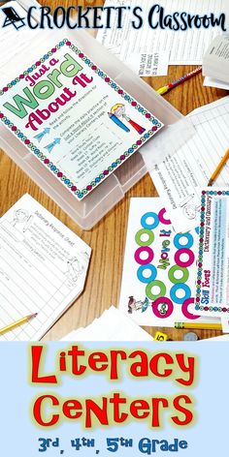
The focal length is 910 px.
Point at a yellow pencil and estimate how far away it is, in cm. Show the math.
Location: (198, 326)
Opposite edges: (175, 324), (221, 327)
Span in pixels = √((221 - 175)² + (327 - 324)²) = 46 px
True span ≈ 7.5 cm
Distance from the camera = focal length × true span / span in pixels = 910 × 7.5 / 46 = 148.4 cm
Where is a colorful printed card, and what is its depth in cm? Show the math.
Location: (157, 267)
Opposite edges: (150, 198), (164, 325)
Span in pixels = √((164 - 150)² + (325 - 198)²) = 128 px
True span ≈ 21.7 cm
Distance from the camera = focal length × true span / span in pixels = 910 × 21.7 / 128 = 154.3 cm
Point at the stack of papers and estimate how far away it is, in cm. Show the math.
Location: (110, 329)
Opposite edges: (62, 338), (147, 333)
Span in pixels = √((147 - 62)² + (338 - 333)²) = 85 px
True span ≈ 14.1 cm
Distance from the camera = focal length × true span / span in pixels = 910 × 14.1 / 85 = 151.0 cm
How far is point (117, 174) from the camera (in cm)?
161.8
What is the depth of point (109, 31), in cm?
179.2
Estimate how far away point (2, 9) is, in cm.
186.7
